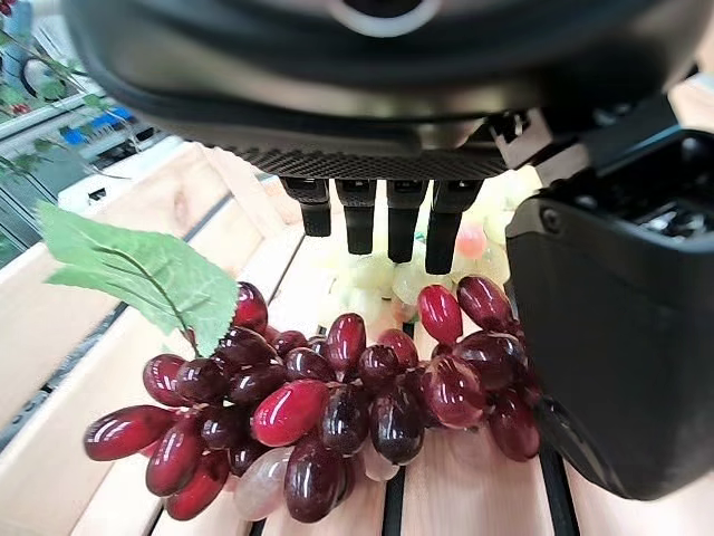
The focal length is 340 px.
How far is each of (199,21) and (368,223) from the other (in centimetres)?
10.7

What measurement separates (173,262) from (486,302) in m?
0.139

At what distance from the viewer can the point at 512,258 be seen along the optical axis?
0.077 m

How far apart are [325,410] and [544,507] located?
8.7 centimetres

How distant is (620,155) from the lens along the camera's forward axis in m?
0.052

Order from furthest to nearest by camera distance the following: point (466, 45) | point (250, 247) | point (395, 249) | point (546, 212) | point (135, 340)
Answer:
point (250, 247)
point (135, 340)
point (395, 249)
point (546, 212)
point (466, 45)

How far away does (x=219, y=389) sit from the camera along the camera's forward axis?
14.7cm

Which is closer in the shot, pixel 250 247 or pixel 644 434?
pixel 644 434

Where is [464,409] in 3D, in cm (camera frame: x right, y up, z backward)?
(3.2, -4.5, -11.7)

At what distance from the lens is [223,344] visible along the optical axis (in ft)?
0.504

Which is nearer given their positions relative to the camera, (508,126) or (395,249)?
(508,126)

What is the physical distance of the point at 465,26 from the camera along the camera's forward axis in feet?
0.134

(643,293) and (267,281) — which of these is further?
(267,281)

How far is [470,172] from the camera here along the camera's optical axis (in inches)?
3.32

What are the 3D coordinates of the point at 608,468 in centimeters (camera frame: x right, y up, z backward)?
(5.3, -4.2, -7.6)

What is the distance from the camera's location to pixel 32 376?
197 millimetres

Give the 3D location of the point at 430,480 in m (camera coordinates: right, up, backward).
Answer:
(0.024, -0.083, -0.140)

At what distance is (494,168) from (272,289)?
25.5 cm

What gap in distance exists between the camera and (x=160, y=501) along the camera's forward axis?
0.193m

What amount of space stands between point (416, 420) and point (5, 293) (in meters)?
0.243

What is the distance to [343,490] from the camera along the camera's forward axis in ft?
0.460

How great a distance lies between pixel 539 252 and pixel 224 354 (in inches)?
5.40

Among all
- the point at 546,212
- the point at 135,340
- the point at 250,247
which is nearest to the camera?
the point at 546,212
